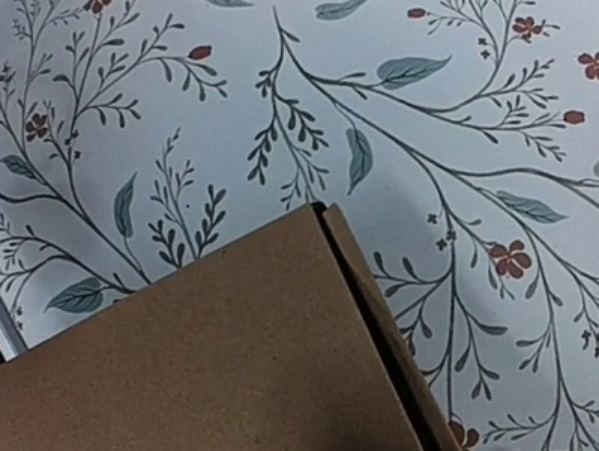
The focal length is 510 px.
What distance separates pixel (126, 21) from the camera?
[A] 34.5cm [B] 12.0cm [C] 24.3cm [D] 17.1cm
Answer: C
Tell me: pixel (394, 421) or pixel (266, 62), which is nearer the camera?
[A] pixel (394, 421) [B] pixel (266, 62)
Answer: A
I'd like the distance from the camera to pixel (290, 421).
[A] 31.1cm [B] 7.5cm [C] 19.4cm [D] 12.1cm
Answer: D
